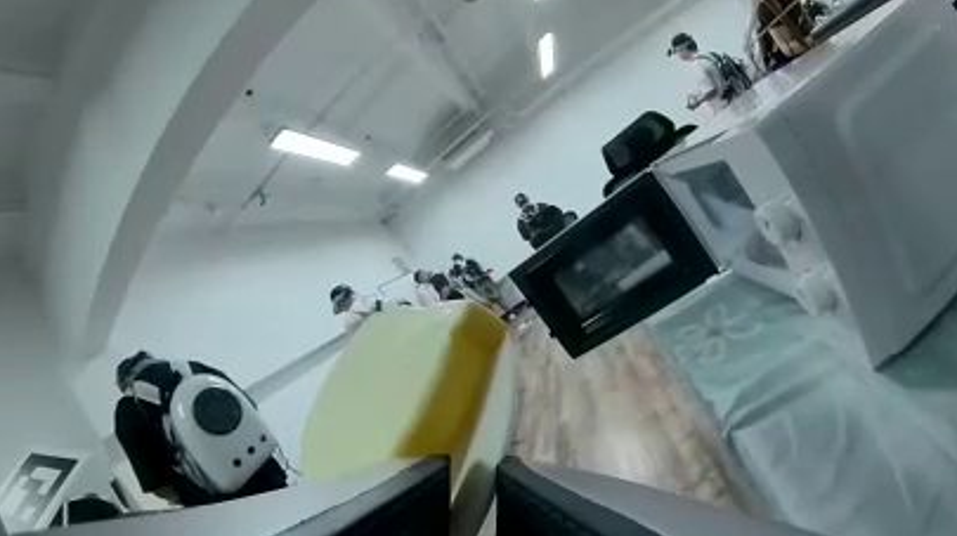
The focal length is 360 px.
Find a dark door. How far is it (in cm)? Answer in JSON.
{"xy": [627, 268], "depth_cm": 67.0}
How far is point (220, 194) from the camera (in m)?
3.179
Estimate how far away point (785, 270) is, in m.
0.389
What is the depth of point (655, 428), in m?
1.443
